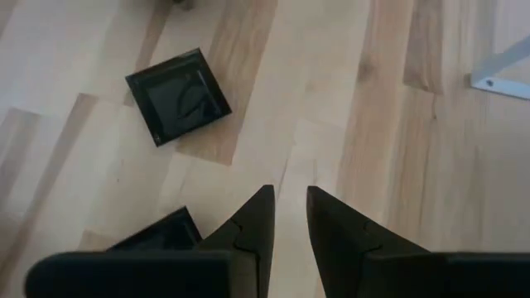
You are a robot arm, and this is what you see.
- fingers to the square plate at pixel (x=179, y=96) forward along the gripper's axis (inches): 4.7
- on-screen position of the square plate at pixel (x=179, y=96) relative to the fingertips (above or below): above
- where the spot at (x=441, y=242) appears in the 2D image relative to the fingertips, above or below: below
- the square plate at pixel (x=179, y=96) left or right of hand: left
